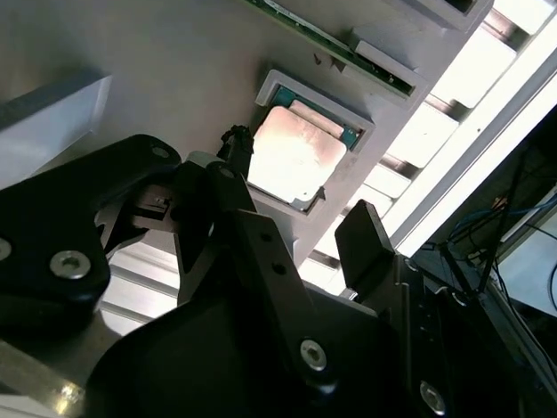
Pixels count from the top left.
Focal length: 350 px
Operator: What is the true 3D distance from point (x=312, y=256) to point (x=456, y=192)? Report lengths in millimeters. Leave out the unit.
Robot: 98
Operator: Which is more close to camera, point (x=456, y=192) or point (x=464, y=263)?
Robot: point (x=456, y=192)
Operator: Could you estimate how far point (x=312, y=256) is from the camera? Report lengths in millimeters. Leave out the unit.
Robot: 242
